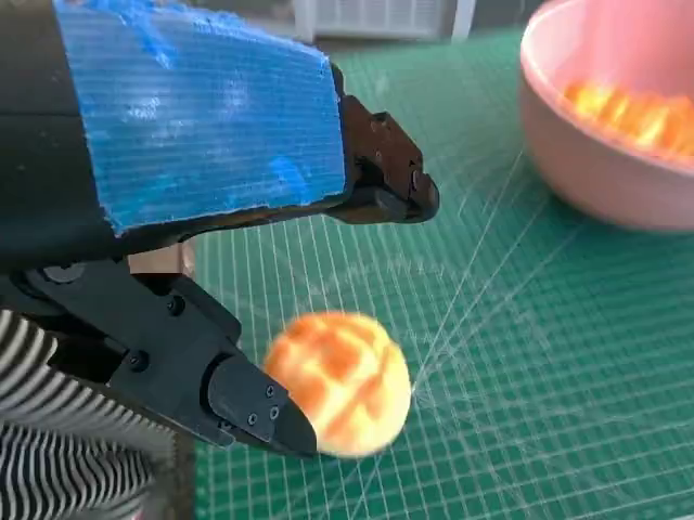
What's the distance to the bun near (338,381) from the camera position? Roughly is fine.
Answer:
About 17 cm
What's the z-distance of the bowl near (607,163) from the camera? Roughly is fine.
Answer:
About 23 cm
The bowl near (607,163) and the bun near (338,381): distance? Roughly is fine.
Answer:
About 18 cm
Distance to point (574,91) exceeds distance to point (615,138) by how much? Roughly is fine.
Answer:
About 9 cm
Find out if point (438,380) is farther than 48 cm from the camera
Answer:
No
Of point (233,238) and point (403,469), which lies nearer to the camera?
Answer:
Point (403,469)
